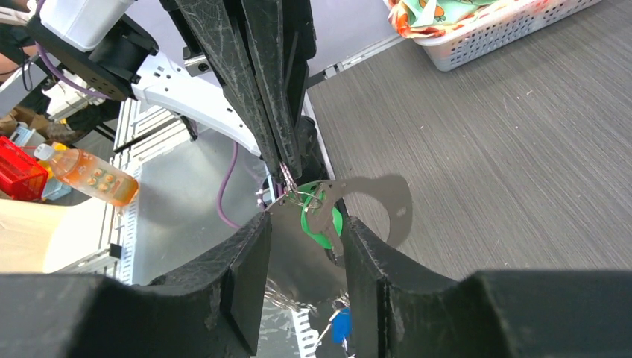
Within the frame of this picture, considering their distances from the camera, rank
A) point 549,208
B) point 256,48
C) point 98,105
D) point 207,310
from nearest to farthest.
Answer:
point 207,310, point 256,48, point 549,208, point 98,105

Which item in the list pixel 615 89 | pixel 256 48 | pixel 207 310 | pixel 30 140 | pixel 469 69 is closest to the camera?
pixel 207 310

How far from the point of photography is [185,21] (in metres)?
0.17

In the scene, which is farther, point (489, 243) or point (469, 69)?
point (469, 69)

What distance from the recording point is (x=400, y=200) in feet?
1.66

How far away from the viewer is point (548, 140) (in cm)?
45.6

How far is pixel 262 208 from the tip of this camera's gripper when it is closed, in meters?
0.46

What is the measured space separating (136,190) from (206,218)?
244mm

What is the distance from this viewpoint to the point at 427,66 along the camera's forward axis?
604 millimetres

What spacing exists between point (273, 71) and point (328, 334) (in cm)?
41.1

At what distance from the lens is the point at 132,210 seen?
75.3 centimetres

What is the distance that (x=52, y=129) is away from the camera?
1424mm

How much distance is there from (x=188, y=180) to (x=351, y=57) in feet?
1.49

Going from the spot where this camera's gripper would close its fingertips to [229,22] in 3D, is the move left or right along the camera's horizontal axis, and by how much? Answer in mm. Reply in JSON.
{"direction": "left", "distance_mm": 31}

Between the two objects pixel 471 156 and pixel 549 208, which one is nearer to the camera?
pixel 549 208

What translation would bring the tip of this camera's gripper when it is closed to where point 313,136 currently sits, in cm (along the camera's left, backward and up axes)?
(-0.5, -34.9, 8.9)

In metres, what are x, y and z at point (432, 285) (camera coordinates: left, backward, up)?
(-0.027, -0.073, -0.023)

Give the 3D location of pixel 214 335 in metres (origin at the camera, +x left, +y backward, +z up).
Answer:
(0.020, -0.065, -0.031)

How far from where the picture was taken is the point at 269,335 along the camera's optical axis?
1.598 feet

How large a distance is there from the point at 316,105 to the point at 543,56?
0.40 m

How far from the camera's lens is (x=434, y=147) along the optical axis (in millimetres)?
523

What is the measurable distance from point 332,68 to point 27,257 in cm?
155.2

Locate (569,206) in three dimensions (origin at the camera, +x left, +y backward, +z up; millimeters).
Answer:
(-330, -409, -31)

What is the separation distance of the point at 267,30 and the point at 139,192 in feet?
2.48

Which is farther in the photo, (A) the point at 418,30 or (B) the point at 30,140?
(B) the point at 30,140

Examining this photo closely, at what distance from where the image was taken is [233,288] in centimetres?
7.7

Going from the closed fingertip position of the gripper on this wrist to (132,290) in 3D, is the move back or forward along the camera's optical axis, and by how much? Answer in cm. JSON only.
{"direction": "back", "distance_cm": 10.9}
